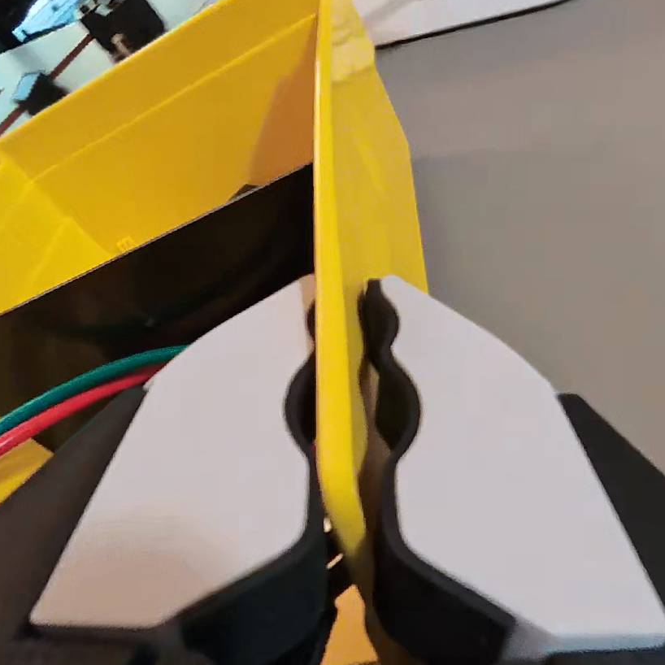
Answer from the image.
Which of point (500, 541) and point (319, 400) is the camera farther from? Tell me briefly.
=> Farther: point (319, 400)
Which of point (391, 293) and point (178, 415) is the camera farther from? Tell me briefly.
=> Farther: point (391, 293)
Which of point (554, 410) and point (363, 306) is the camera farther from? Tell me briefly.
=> Farther: point (363, 306)
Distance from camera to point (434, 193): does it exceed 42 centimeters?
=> No
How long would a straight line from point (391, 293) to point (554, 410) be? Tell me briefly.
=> 3.9 centimeters or so.
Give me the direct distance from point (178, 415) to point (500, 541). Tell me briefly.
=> About 4.6 centimeters, straight-line.
